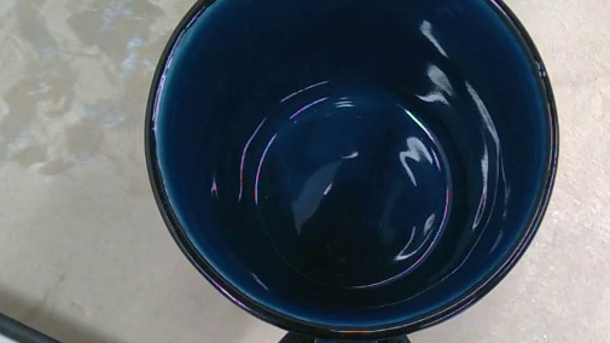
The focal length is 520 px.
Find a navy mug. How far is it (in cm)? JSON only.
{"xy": [353, 126], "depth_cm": 16.2}
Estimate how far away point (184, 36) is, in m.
0.109
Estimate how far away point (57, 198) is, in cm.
24.4
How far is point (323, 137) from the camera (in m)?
0.162
